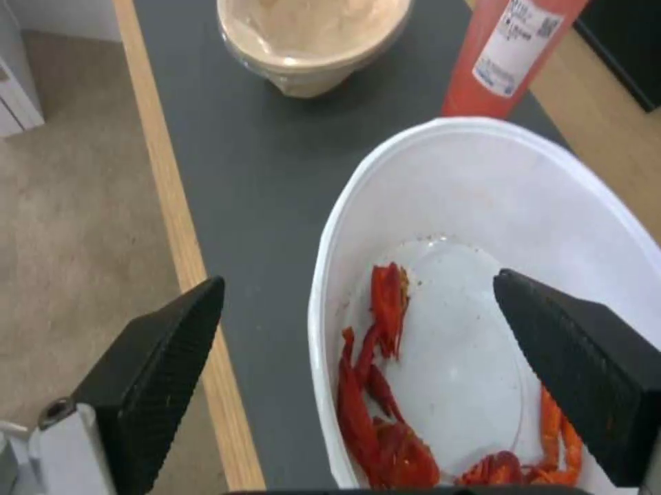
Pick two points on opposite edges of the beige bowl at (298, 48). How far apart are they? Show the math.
Real size: about 13.4 cm
Opposite edges: (228, 48), (385, 48)
Apparent size = 385 - 228 = 157 px
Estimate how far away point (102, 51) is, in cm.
127.7
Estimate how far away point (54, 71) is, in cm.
121.9
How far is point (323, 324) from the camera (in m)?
0.172
